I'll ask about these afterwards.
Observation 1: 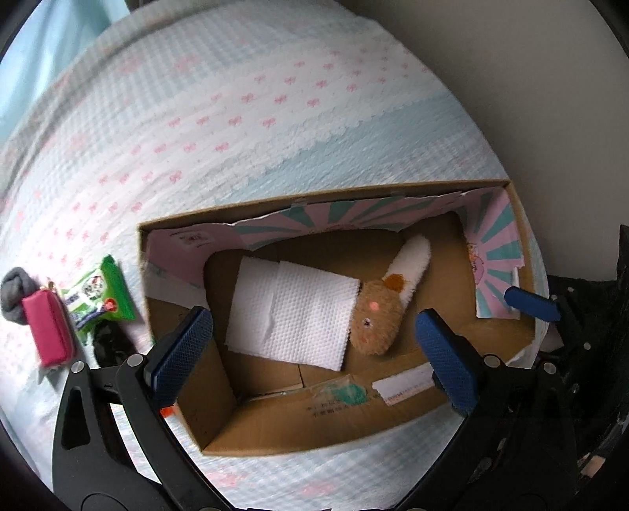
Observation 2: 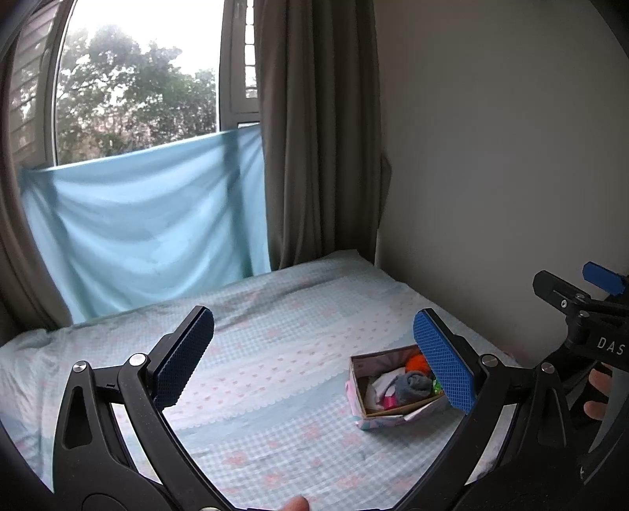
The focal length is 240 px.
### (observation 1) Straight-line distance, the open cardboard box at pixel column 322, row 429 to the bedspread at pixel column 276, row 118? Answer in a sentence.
The vector from the open cardboard box at pixel column 322, row 429 to the bedspread at pixel column 276, row 118 has a length of 30.3 cm.

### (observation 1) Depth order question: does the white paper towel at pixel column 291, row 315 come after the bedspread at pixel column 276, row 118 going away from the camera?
no

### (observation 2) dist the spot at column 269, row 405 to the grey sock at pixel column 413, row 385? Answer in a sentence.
The real-world distance between the spot at column 269, row 405 and the grey sock at pixel column 413, row 385 is approximately 36.1 cm.

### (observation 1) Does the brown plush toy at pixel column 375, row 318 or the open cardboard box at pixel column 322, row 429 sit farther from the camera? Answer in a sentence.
Depth comparison of the brown plush toy at pixel column 375, row 318 and the open cardboard box at pixel column 322, row 429: the farther is the brown plush toy.

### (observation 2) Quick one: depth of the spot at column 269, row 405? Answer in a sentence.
The estimated depth of the spot at column 269, row 405 from the camera is 51.9 cm.

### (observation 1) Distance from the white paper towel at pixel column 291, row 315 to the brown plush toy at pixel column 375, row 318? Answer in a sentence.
Between the brown plush toy at pixel column 375, row 318 and the white paper towel at pixel column 291, row 315, the distance is 7.6 cm.

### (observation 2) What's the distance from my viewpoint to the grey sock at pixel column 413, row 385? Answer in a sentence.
The distance between the lens and the grey sock at pixel column 413, row 385 is 45.9 cm.

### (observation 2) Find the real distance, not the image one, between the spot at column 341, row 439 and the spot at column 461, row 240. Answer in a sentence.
A string stretched from the spot at column 341, row 439 to the spot at column 461, row 240 would measure 76.5 cm.

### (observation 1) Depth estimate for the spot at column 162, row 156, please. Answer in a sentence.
The depth of the spot at column 162, row 156 is 22.6 cm.

